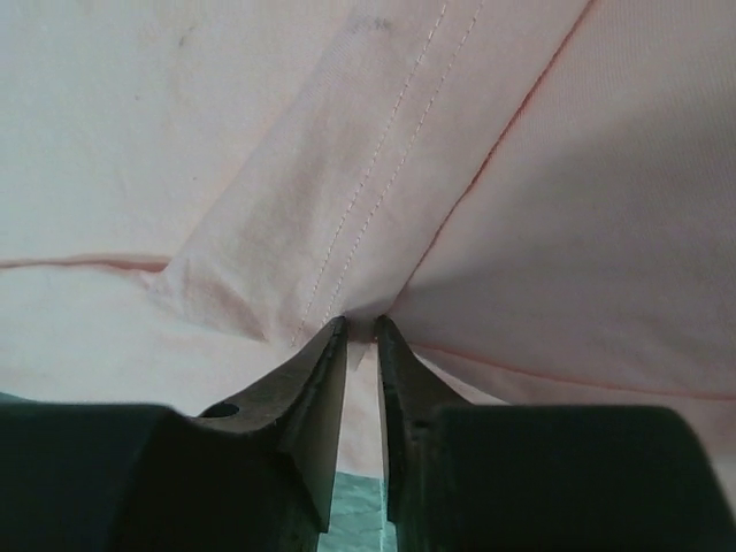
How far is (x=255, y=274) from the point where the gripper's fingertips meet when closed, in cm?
4.5

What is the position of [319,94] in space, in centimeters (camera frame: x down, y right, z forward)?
(-4.9, -1.6, 12.5)

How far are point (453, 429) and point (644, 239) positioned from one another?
0.095 metres

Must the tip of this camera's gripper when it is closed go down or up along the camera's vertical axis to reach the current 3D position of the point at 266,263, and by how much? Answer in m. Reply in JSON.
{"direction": "up", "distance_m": 0.022}

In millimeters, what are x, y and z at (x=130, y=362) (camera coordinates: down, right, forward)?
(50, -137, 250)

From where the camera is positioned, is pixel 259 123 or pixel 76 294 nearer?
pixel 259 123

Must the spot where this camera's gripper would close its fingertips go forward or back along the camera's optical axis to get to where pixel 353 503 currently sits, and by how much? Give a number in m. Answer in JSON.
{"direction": "forward", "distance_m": 0.065}

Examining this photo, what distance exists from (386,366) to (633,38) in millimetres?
85

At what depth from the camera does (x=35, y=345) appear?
30.1 cm

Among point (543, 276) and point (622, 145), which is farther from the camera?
point (543, 276)

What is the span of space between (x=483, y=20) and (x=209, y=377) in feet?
0.626

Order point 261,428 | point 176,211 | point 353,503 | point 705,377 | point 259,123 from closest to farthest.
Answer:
1. point 261,428
2. point 705,377
3. point 259,123
4. point 176,211
5. point 353,503

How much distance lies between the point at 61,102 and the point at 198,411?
15.7 cm

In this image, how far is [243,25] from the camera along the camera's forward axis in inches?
5.09

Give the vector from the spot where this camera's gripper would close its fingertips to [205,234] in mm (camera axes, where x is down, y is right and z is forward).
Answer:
(-33, -59, 19)

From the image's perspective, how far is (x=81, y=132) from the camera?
0.182m

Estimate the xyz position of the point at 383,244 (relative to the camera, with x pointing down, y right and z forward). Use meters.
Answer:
(-0.009, 0.002, 0.134)

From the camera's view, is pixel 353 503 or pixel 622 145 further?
pixel 353 503

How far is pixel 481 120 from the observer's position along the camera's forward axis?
0.108 metres

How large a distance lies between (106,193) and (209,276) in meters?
0.067

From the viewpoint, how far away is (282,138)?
13.6cm

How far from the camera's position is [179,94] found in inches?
5.94

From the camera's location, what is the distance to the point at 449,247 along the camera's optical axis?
129 millimetres

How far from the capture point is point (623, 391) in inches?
4.90

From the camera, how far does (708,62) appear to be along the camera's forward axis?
87mm

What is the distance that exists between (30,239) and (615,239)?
27.7 cm

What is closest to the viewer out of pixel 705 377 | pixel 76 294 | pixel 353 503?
pixel 705 377
